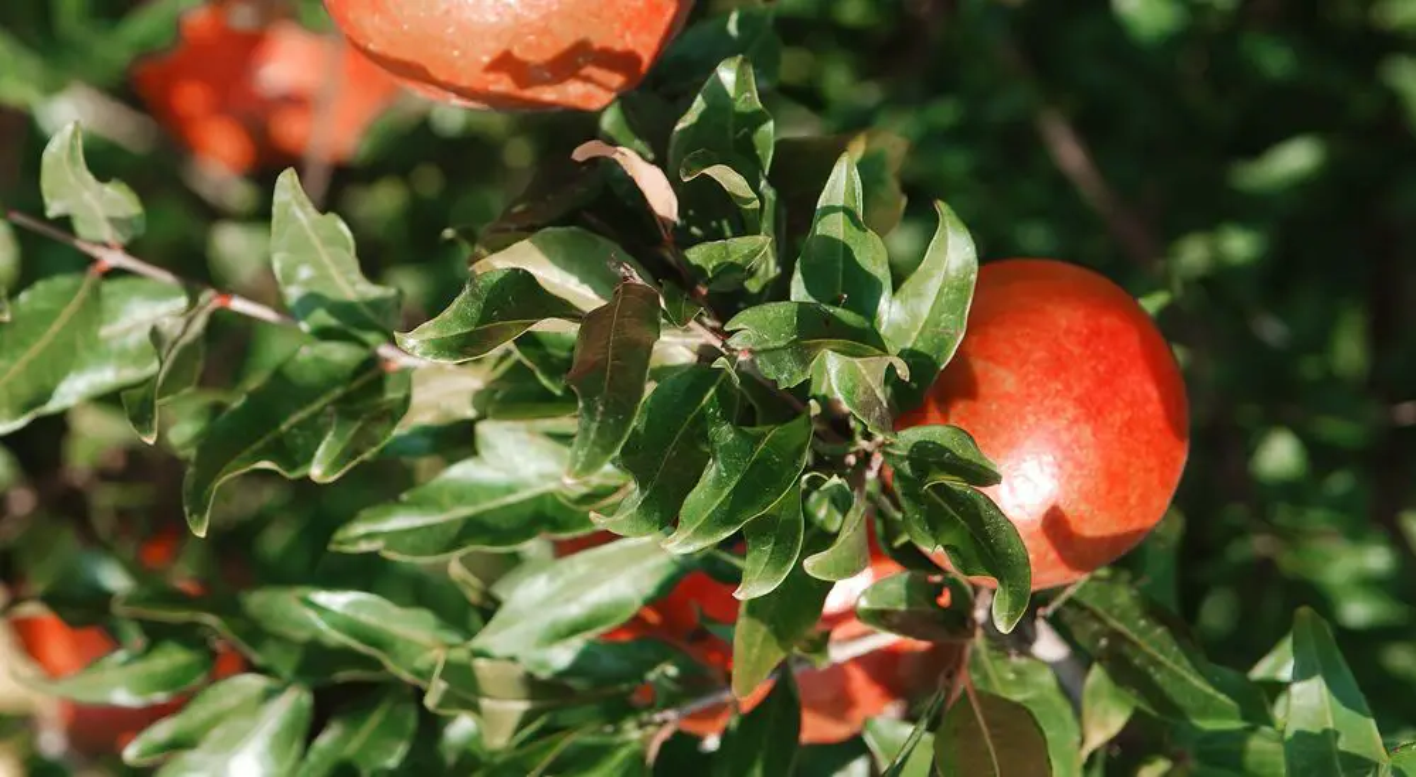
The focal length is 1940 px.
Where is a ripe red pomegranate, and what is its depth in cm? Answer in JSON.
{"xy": [1068, 412], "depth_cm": 45.5}
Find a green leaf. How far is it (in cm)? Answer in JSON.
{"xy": [475, 501], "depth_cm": 49.5}
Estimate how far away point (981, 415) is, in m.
0.458
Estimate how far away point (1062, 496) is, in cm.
45.3
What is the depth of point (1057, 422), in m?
0.454
